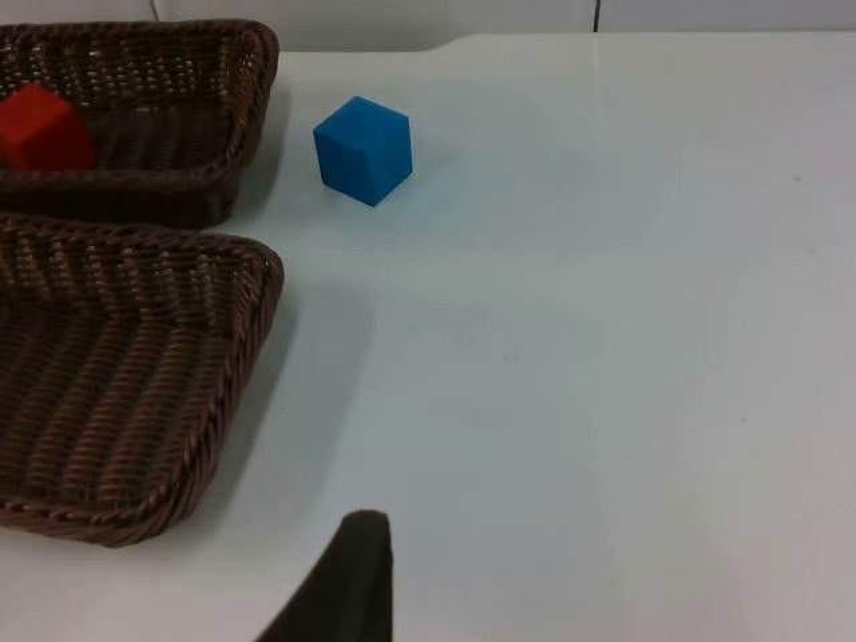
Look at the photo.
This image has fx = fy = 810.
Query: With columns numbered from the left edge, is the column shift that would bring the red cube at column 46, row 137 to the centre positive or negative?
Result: positive
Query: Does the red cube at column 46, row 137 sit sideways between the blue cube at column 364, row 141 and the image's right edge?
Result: no
